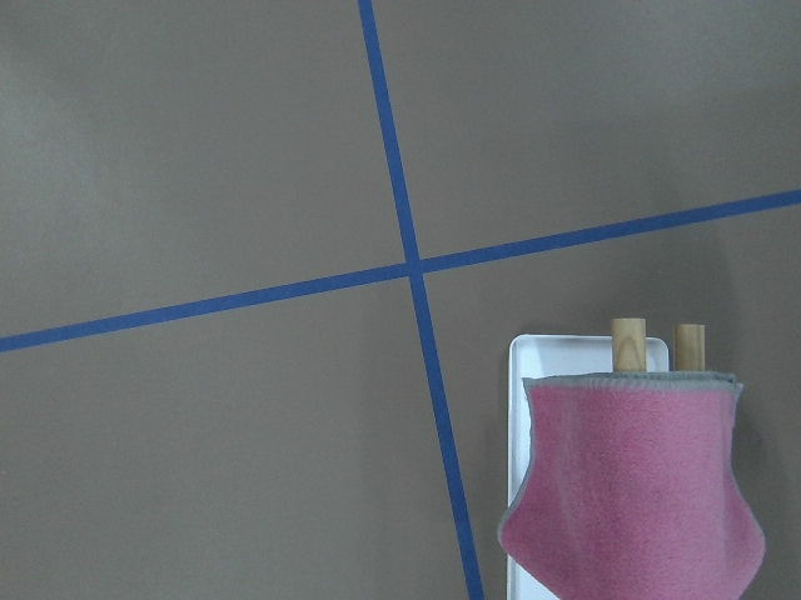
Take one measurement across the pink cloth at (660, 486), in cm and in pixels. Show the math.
Physical size: about 11.4 cm
Edges: (522, 486), (736, 486)
Apparent size = 736 - 522 = 214 px
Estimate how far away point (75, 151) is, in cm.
43.2
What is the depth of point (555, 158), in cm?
41.9
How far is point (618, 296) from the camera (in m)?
0.406
